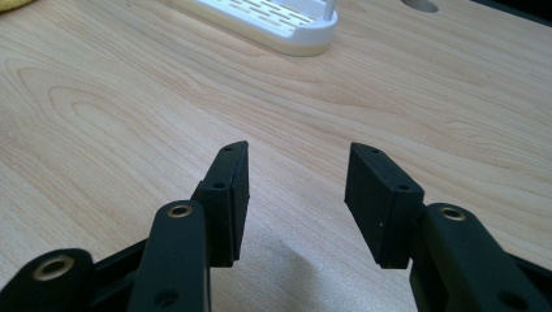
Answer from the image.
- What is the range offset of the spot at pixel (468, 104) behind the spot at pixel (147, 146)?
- 7.0 cm.
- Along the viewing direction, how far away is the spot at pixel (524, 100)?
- 24.0 cm.
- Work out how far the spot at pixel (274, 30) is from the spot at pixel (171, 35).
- 8.4 cm.
